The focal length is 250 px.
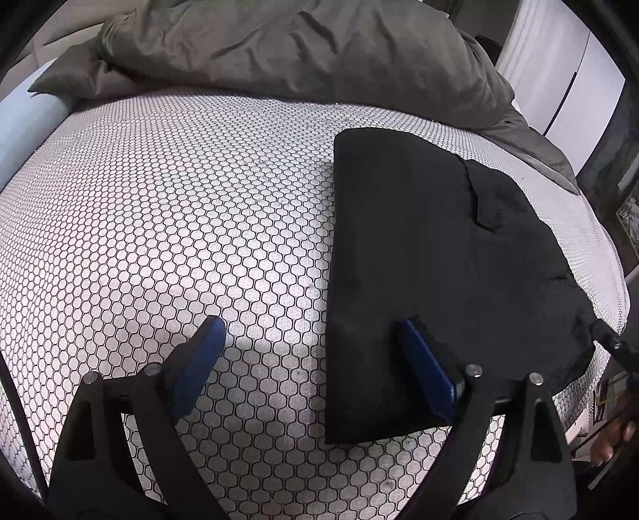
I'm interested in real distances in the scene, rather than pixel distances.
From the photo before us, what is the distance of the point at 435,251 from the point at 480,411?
0.410 ft

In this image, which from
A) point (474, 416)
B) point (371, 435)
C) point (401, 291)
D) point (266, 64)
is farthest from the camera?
point (266, 64)

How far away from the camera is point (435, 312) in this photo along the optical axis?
5.46 inches

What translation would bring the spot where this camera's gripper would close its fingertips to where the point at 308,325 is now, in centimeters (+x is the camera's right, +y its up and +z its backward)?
(-0.3, -1.0, -2.4)

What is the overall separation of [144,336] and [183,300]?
38 mm

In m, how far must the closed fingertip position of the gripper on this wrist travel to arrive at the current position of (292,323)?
0.028

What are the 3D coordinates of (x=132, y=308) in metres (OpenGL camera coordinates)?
(-0.125, -0.035, -0.133)

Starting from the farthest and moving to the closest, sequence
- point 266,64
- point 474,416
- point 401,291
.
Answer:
point 266,64 > point 401,291 > point 474,416

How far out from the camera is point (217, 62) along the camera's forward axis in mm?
294

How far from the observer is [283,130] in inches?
11.36

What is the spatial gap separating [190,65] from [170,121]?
0.141 meters

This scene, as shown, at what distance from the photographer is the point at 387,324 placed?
0.424ft

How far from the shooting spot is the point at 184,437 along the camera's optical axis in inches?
3.85

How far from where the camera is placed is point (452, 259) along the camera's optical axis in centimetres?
15.9

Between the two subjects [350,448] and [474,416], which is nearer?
[474,416]

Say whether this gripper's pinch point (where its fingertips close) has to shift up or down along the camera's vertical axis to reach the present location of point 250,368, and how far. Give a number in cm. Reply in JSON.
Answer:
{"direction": "down", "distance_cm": 3.1}

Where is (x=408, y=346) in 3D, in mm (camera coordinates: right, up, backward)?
(47, -44, -109)

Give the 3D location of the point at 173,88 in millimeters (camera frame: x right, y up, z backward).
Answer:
(-281, 336, -345)

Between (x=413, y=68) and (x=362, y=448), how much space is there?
0.532 meters

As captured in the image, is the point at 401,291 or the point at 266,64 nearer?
the point at 401,291

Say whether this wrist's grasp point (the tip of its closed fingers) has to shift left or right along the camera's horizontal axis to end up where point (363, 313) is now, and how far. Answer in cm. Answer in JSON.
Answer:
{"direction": "right", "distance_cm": 2.8}

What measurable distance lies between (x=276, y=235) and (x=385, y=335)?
0.367 ft

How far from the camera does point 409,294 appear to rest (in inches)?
5.59

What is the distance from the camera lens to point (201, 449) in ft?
0.315

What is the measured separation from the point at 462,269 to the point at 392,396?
10.5cm

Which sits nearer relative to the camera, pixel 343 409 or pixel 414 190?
pixel 343 409

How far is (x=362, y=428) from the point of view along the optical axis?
0.327ft
